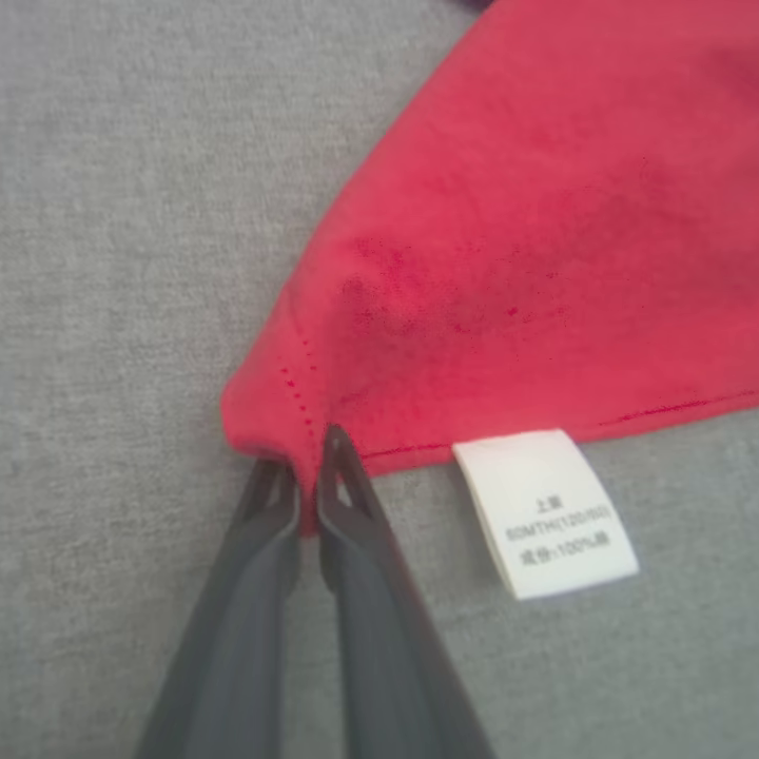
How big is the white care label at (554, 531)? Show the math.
Physical size ≈ 3.1 cm
Endpoints: (518, 434), (576, 588)
Apparent size = √((576 − 518)² + (588 − 434)²) = 165 px
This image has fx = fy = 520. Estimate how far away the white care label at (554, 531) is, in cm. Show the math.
Depth = focal length × physical size ÷ apparent size = 520 × 3.1 ÷ 165 = 9.8 cm
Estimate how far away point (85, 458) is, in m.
0.10
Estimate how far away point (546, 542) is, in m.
0.09
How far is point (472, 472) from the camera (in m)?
0.10
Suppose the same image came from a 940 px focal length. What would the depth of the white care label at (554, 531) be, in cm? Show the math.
Depth = focal length × physical size ÷ apparent size = 940 × 3.1 ÷ 165 = 17.7 cm
